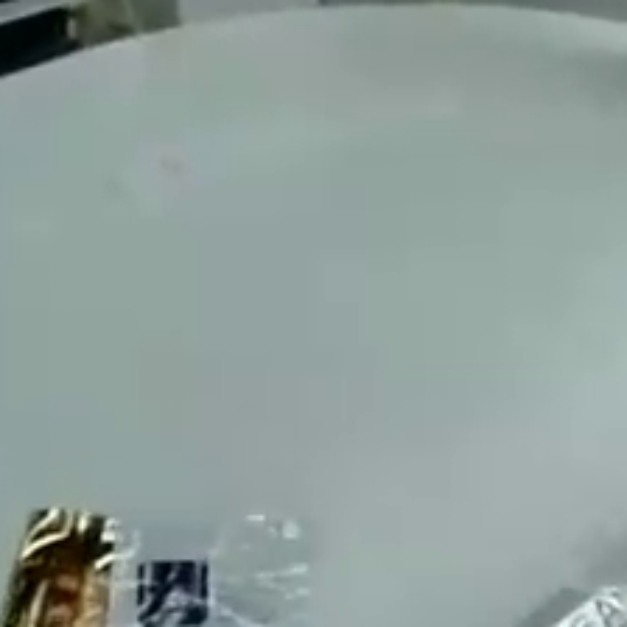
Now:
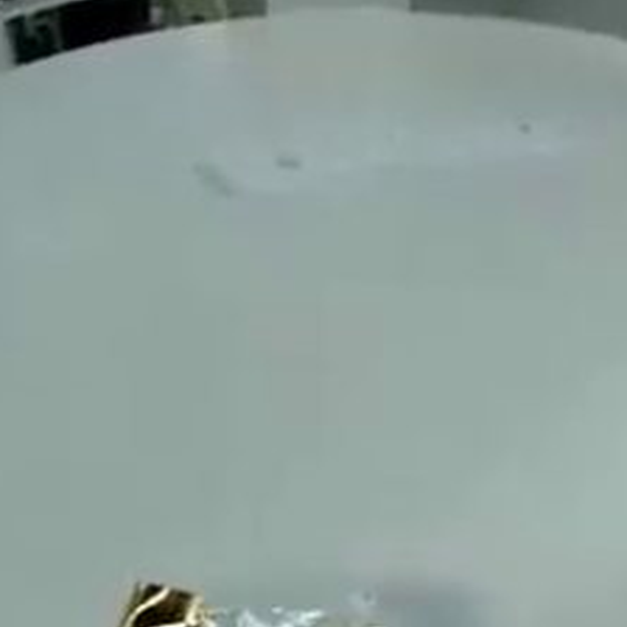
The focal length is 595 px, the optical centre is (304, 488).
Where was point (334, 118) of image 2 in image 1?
[219, 123]
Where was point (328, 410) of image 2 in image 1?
[197, 358]
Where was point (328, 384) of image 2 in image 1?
[198, 339]
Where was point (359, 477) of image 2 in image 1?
[219, 402]
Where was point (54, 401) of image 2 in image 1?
out of view
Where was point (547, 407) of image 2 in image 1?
[378, 334]
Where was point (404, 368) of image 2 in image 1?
[258, 319]
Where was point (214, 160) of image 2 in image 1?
[114, 174]
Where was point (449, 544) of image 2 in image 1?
[288, 442]
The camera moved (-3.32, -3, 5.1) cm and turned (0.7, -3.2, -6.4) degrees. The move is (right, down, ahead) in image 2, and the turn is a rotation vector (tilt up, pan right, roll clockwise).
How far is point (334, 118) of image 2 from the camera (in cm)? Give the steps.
In image 1: (219, 123)
Lens distortion: too large to triangulate
Depth by eye: about 36.1 cm
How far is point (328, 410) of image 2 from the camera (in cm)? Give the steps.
In image 1: (197, 358)
Lens distortion: small
With the camera's turn undone = (197, 358) rotated by (-0.7, 3.2, 6.4) degrees = (246, 357)
Shift in x = 246 - 328 = -82 px
Pixels from centre = 246 - 304 = -58 px
Depth = (focal length * move right - pixels from centre * move ahead) / shift = (595 * (-3.32) - (-58) * 5.1) / (-82) = (-1975.4 - (-295.8)) / (-82) = -1679.6 / (-82) = 20.5 cm
